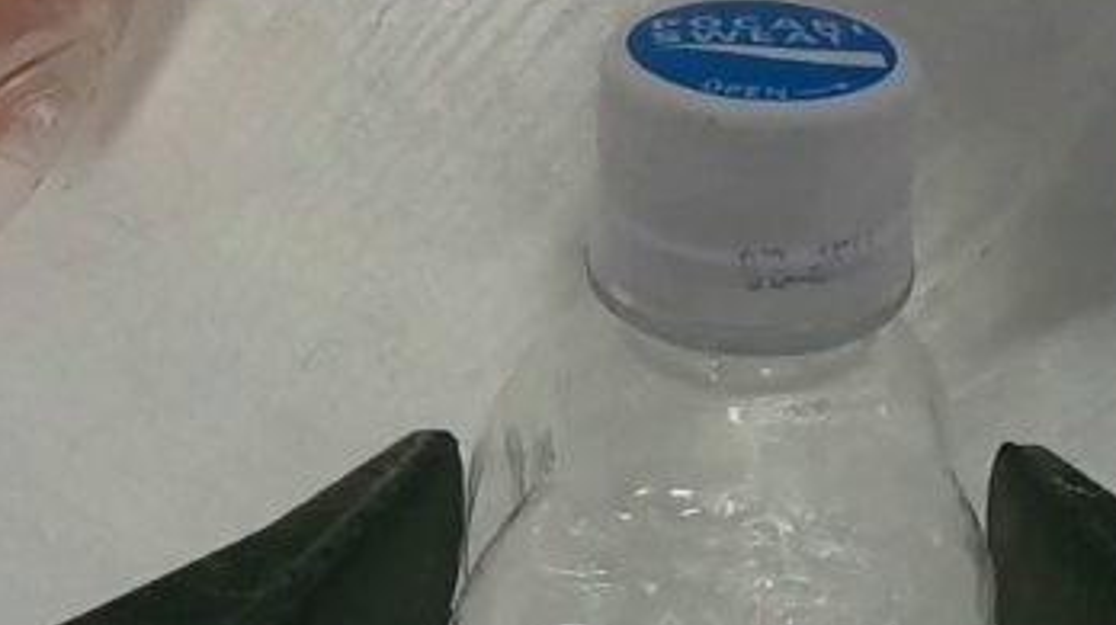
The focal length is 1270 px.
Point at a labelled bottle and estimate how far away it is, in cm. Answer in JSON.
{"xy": [729, 620], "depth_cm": 14.0}
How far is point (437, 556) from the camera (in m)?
0.137
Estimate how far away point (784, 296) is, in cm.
11.6
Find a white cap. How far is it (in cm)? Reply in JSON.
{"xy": [758, 123], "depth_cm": 10.7}
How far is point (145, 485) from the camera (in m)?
0.206
